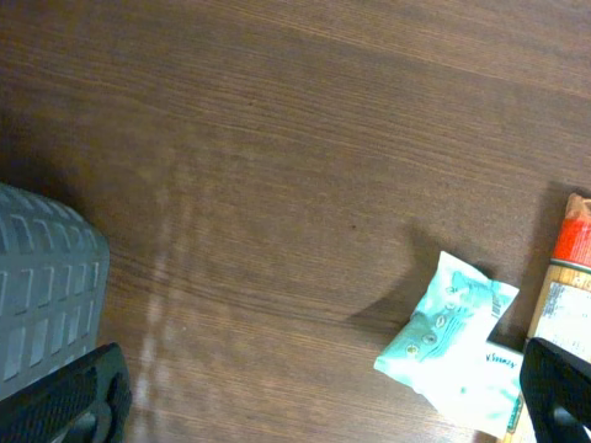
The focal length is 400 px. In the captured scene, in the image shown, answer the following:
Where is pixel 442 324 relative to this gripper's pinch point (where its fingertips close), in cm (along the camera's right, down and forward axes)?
(12.0, 5.4, 23.8)

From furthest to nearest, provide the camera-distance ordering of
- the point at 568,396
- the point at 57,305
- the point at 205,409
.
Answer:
the point at 205,409 → the point at 57,305 → the point at 568,396

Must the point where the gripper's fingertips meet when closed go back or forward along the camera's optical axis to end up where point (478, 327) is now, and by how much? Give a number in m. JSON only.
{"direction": "forward", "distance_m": 0.228}

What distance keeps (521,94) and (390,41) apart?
14.1 centimetres

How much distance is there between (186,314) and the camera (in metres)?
0.375

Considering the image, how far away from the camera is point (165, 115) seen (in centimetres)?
38.7

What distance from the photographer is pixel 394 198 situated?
37.7 cm

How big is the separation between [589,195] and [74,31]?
525mm

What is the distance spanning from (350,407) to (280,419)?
65 millimetres

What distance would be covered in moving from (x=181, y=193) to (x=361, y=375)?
23.8 centimetres

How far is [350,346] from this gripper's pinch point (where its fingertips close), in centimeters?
29.0

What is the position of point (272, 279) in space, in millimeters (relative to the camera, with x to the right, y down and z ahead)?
(-20, 54, 375)

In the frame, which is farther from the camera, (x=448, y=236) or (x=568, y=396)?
(x=448, y=236)

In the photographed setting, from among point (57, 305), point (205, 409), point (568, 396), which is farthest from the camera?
point (205, 409)

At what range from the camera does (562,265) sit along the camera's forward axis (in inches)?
13.43

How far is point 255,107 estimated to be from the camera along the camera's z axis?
38.6 cm

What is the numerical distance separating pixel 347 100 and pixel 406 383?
0.265m

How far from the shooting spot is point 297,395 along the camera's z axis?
0.368 m

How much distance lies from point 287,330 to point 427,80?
0.276 metres

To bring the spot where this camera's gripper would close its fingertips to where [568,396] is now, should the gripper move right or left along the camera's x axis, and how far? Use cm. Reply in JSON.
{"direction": "right", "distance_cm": 4.4}

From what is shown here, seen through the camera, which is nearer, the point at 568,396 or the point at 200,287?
the point at 568,396

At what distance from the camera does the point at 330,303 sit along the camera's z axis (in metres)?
0.372

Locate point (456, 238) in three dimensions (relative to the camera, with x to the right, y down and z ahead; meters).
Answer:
(0.155, 0.016, 0.373)

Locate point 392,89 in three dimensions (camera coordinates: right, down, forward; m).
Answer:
(0.095, -0.129, 0.384)

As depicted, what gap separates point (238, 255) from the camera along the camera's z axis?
0.377m

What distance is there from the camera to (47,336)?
28.0cm
